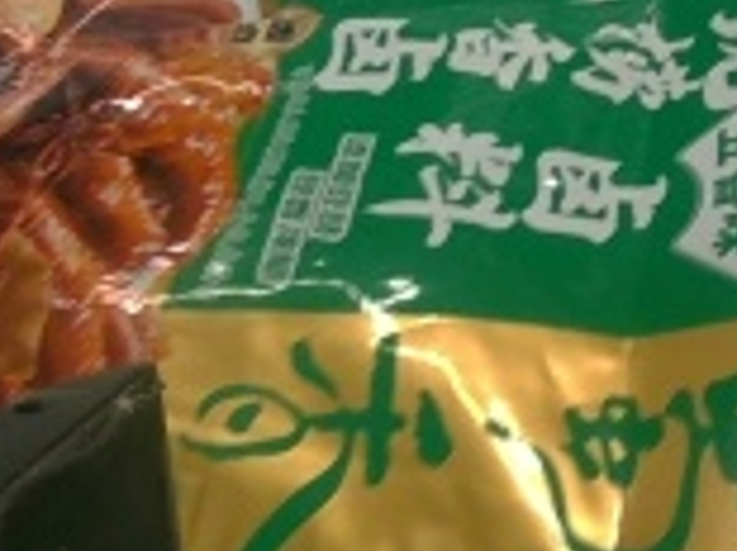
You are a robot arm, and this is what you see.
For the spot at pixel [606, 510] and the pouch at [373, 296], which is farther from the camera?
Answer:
the pouch at [373, 296]
